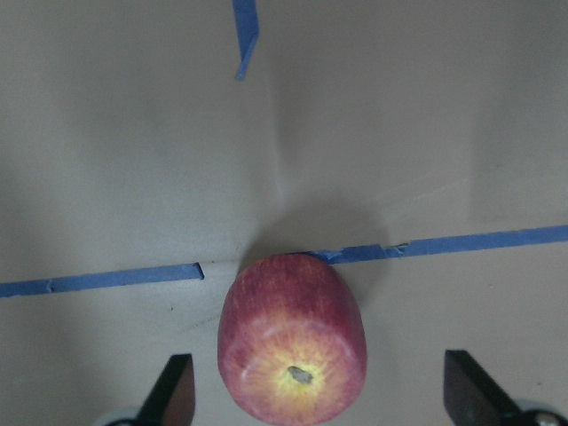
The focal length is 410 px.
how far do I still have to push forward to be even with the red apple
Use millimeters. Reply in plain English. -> Looking down the gripper's axis, the fingertips are behind the red apple by 14 mm.
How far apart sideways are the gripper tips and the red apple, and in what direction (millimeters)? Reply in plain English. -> The left-right offset of the red apple with respect to the end effector is 9 mm to the left.
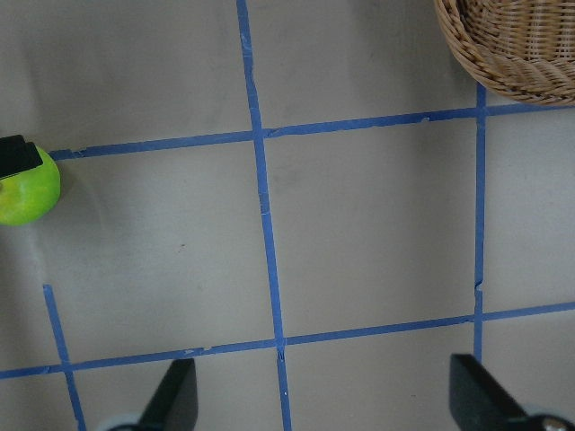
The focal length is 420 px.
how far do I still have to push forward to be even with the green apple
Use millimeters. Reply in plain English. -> Looking down the gripper's axis, the fingertips are behind the green apple by 218 mm.
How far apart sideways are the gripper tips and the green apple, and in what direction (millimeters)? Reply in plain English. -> The left-right offset of the green apple with respect to the end effector is 246 mm to the left.
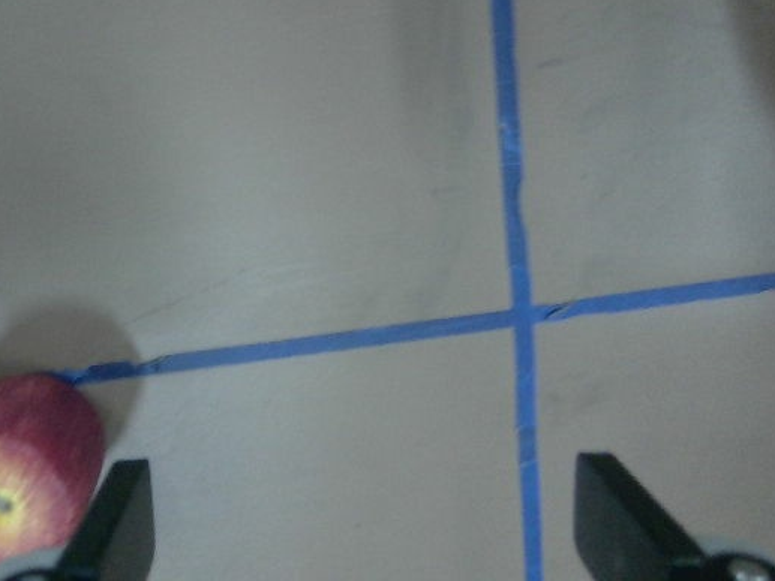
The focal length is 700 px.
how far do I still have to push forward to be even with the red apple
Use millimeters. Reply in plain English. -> Looking down the gripper's axis, the fingertips are behind the red apple by 112 mm.
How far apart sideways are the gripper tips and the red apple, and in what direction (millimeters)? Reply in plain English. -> The left-right offset of the red apple with respect to the end effector is 132 mm to the left.
